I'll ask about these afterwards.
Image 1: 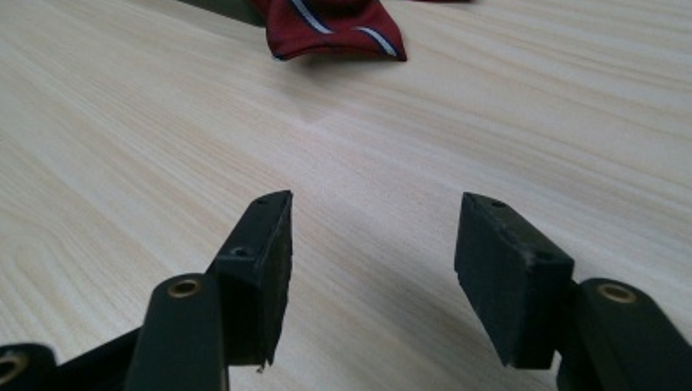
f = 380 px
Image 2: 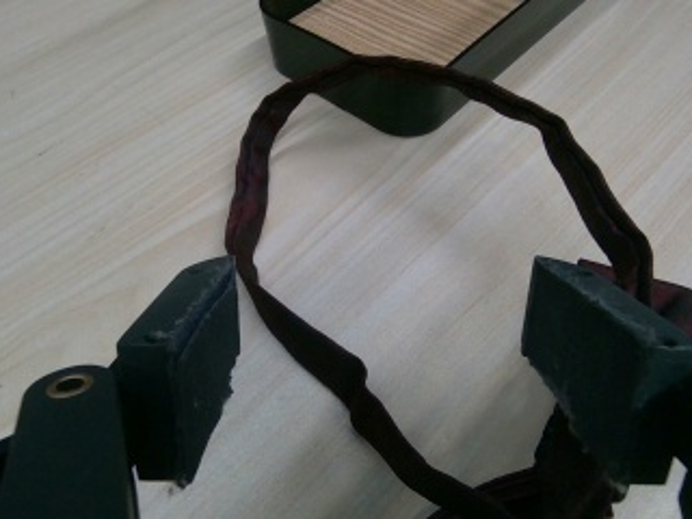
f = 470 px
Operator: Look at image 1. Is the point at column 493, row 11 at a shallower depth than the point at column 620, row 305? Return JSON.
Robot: {"answer": false}
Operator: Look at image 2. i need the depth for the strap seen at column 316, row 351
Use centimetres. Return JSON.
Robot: {"answer_cm": 14.6}
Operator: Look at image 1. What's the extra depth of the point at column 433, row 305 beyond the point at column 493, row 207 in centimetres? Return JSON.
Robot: {"answer_cm": 3.8}
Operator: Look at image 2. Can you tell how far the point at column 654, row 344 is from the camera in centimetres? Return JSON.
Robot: {"answer_cm": 6.5}
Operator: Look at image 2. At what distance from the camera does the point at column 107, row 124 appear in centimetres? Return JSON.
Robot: {"answer_cm": 21.3}
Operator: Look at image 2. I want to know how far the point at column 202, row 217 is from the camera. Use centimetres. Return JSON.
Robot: {"answer_cm": 18.1}
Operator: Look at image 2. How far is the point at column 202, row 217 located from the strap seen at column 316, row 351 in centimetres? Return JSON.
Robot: {"answer_cm": 7.3}
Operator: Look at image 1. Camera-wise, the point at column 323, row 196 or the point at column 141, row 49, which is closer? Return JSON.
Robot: {"answer": "point at column 323, row 196"}
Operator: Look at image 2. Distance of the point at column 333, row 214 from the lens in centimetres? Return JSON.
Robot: {"answer_cm": 17.8}
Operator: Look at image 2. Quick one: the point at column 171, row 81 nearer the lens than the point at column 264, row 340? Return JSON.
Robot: {"answer": false}
